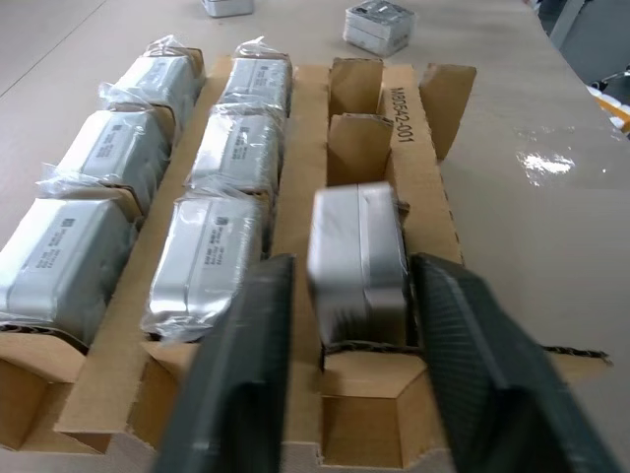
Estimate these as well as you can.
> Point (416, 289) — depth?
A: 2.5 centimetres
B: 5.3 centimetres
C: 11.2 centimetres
C
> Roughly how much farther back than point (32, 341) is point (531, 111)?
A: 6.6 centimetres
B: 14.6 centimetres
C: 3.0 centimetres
B
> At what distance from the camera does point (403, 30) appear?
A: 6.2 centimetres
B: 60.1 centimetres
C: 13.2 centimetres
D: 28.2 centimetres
D
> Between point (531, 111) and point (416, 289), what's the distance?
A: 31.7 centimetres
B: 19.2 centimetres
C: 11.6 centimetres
B
